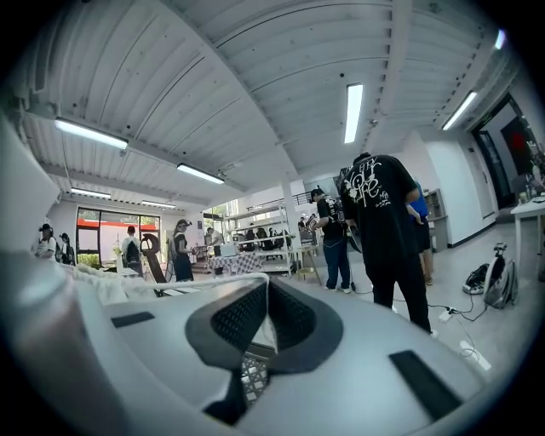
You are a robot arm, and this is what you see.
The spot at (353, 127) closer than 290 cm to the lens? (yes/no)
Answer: Yes.
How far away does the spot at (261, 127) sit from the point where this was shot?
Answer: 198.6 cm.
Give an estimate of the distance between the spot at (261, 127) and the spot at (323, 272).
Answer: 336.3 cm.
